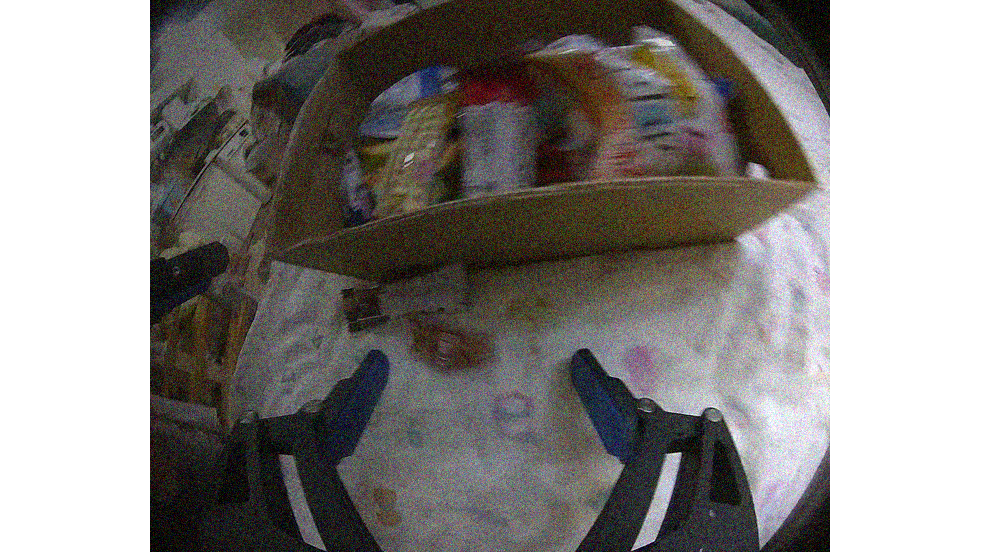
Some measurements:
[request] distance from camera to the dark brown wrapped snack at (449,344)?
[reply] 14.6cm
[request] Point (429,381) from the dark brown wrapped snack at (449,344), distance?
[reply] 2.4cm
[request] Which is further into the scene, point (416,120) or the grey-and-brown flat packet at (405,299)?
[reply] the grey-and-brown flat packet at (405,299)
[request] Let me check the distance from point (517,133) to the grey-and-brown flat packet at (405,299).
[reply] 11.5cm
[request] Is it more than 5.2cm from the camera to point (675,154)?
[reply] yes
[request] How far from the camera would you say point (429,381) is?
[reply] 13.8cm
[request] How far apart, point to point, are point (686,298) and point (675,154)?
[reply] 7.9cm
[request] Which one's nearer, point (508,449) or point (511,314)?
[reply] point (508,449)
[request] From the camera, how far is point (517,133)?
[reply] 11.3cm
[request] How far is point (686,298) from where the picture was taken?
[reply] 10.9cm
